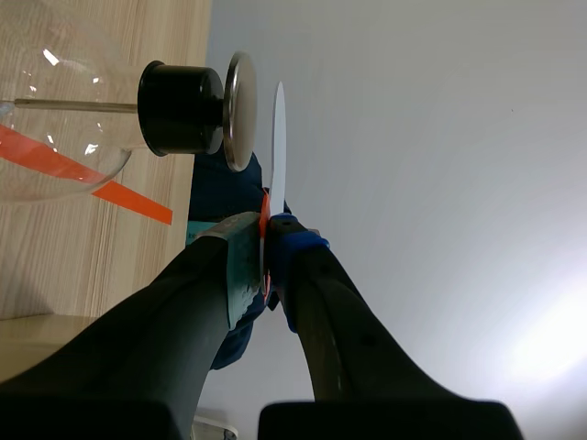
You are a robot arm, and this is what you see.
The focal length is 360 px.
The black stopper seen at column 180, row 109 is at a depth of 14.0 centimeters.
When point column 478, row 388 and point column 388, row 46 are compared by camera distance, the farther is point column 478, row 388.
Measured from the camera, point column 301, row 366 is 158.2 centimeters away.
